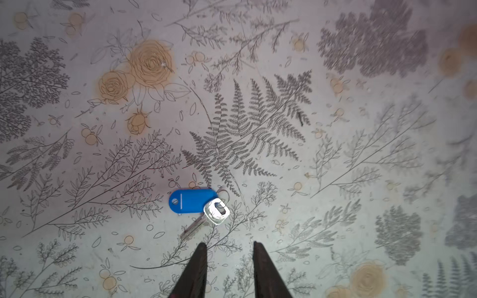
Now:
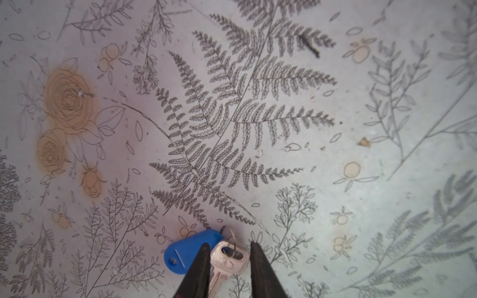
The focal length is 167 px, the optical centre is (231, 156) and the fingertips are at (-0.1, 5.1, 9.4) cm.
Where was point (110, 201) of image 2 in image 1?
[145, 142]
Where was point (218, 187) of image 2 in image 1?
[227, 165]
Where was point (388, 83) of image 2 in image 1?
[324, 153]
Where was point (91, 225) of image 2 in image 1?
[118, 152]
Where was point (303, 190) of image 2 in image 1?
[272, 187]
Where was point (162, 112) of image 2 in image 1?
[214, 106]
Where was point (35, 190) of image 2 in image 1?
[79, 104]
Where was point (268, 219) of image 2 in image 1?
[248, 196]
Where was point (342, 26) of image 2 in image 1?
[315, 119]
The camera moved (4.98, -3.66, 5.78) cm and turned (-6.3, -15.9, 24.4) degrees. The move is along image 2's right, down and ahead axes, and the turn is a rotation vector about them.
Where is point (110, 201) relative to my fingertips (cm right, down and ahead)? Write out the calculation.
Same point in image 1: (145, 142)
Lens distortion: small
Without the rotation = (145, 142) rotated by (6.3, 15.9, -24.4) degrees = (194, 150)
Parallax in x = 194 - 110 = 84 px
Pixels from centre = 194 - 231 = -37 px
Depth = (focal length · move right - pixels from centre · move ahead) / parallax = (167 · 4.98 - (-37) · 5.78) / 84 = (831.66 - (-213.86)) / 84 = 1045.52 / 84 = 12.4 cm
Right of the camera ≈ -8.9 cm
Down from the camera ≈ 3.1 cm
From the fingertips = (right, down, depth) - fingertips = (-8.9, 3.1, 12.4) - (-0.1, 5.1, 9.4) = (-8.8, -2.0, 3.0) cm
If I closed now, would that point be between the fingertips? no
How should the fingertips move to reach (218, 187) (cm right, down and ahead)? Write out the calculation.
Same point in image 1: (227, 165)
Lens distortion: small
Without the rotation = (227, 165) rotated by (6.3, 15.9, -24.4) degrees = (273, 138)
Parallax in x = 273 - 218 = 55 px
Pixels from centre = 273 - 231 = 42 px
Depth = (focal length · move right - pixels from centre · move ahead) / parallax = (167 · 4.98 - 42 · 5.78) / 55 = (831.66 - 242.76) / 55 = 588.9 / 55 = 10.7 cm
Right of the camera ≈ -0.8 cm
Down from the camera ≈ 1.8 cm
From the fingertips = (right, down, depth) - fingertips = (-0.8, 1.8, 10.7) - (-0.1, 5.1, 9.4) = (-0.7, -3.3, 1.3) cm
If I closed now, would that point be between the fingertips? no
